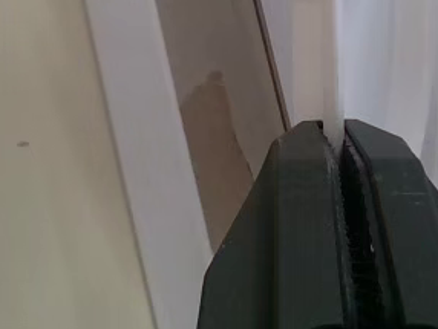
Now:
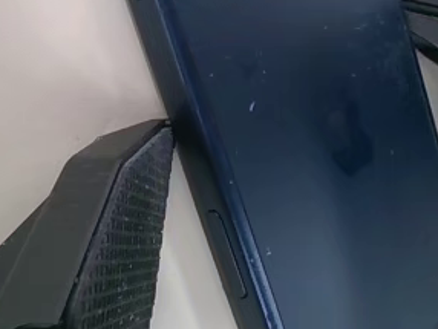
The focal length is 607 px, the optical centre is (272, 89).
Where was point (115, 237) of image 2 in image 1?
on the gripper
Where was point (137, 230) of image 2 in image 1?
on the gripper
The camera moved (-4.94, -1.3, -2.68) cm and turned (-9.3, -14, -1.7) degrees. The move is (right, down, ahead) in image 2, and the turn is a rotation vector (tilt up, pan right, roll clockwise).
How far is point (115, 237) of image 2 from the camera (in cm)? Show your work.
Match in image 1: it moves with the camera, so can't triangulate
Depth by eye ≈ 7.2 cm
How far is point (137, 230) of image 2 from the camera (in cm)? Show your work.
Match in image 1: it moves with the camera, so can't triangulate
Depth by eye ≈ 7.9 cm
